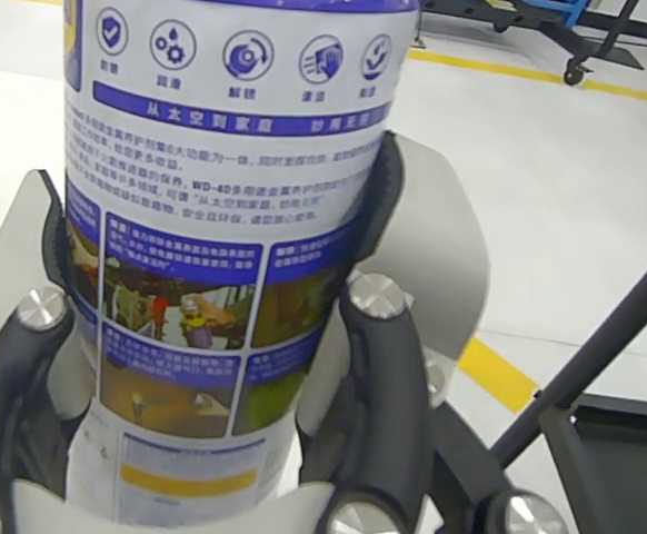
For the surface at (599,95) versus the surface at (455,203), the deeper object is the surface at (599,95).
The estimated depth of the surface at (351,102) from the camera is 0.08 metres.
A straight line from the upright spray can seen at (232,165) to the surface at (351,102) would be 0.02 metres long.
